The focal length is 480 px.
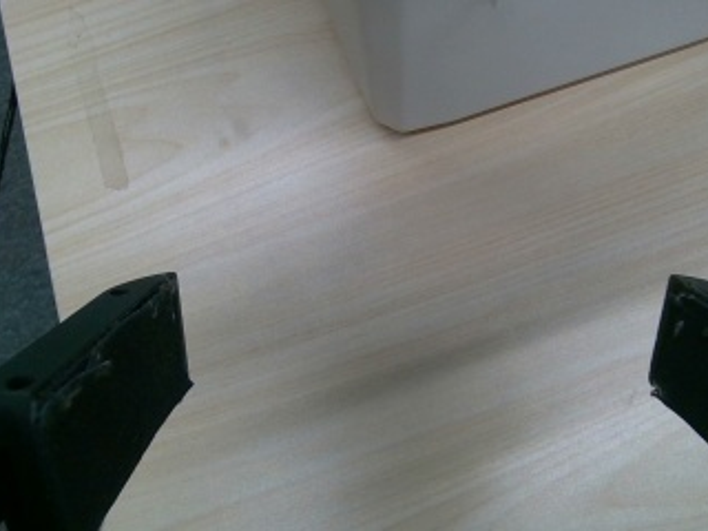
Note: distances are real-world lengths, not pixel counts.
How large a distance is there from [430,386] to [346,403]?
0.029m

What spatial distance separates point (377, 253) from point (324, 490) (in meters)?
0.081

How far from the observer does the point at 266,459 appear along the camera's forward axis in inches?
6.31

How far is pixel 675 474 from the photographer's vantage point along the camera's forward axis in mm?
146

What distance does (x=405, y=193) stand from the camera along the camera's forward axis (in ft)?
0.581

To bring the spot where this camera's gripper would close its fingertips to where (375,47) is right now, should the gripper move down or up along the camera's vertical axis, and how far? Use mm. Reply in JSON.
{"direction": "up", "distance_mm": 67}

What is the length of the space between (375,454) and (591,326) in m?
0.085

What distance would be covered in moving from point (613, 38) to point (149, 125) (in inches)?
6.82

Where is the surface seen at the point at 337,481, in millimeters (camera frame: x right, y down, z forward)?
(-5, 70, 156)

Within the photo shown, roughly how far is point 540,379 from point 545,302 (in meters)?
0.026

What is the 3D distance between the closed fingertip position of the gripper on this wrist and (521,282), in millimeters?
68

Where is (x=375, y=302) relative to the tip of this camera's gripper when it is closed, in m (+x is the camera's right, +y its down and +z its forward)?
(-0.007, 0.005, 0.056)

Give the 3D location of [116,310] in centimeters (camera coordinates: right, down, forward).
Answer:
(-3.7, 0.7, 7.6)

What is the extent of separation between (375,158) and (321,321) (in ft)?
0.212

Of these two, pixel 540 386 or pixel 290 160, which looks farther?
pixel 290 160

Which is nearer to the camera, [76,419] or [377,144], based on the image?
[76,419]

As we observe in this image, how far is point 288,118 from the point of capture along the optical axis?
0.189 metres

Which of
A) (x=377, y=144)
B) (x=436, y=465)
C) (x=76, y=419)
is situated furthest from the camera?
(x=377, y=144)

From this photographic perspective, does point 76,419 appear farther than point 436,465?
No

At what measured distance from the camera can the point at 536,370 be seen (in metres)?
0.158

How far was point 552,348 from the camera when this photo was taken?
15.9 cm

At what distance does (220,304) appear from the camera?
0.174 meters

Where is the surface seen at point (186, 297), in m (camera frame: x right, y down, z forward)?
(-0.060, 0.012, 0.176)

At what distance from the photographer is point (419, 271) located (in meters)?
0.170

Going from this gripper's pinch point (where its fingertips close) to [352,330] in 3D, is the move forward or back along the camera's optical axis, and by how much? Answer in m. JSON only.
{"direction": "forward", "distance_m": 0.054}

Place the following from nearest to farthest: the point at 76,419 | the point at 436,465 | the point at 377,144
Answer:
the point at 76,419 < the point at 436,465 < the point at 377,144

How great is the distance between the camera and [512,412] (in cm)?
15.6
